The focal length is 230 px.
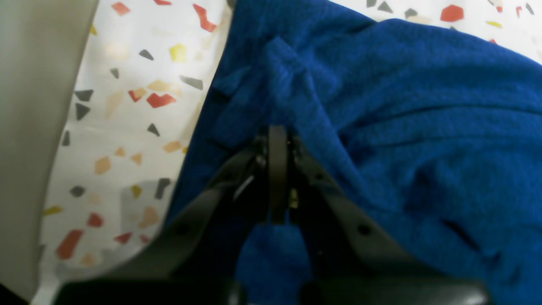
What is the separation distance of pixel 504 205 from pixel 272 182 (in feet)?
0.445

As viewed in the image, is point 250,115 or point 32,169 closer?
point 250,115

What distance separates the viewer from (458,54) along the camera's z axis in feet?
0.447

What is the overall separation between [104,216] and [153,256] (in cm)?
12.4

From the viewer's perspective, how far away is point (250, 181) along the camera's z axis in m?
0.087

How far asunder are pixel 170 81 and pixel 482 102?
0.193m

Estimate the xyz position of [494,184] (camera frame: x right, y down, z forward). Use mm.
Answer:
(126, 17, 130)

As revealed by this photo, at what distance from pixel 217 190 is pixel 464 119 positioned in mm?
144

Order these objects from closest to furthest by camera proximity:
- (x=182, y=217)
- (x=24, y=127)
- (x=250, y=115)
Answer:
(x=182, y=217) < (x=250, y=115) < (x=24, y=127)

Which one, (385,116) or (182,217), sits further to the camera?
(385,116)

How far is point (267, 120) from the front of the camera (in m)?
0.128

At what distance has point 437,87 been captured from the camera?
14.1cm

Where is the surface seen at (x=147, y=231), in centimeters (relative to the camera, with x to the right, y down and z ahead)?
(-8.4, 5.0, 15.1)

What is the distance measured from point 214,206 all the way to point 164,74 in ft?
0.380

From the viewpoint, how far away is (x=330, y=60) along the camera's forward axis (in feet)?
0.467

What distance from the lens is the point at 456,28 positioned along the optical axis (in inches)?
5.79

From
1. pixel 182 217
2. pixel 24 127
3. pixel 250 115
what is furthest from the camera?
pixel 24 127

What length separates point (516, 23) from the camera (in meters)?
0.146

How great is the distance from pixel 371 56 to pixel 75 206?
20.6 centimetres

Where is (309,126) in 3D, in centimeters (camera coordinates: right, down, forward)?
(1.8, -1.5, 12.2)

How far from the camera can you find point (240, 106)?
0.130 m

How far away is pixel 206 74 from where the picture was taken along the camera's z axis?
0.151 m
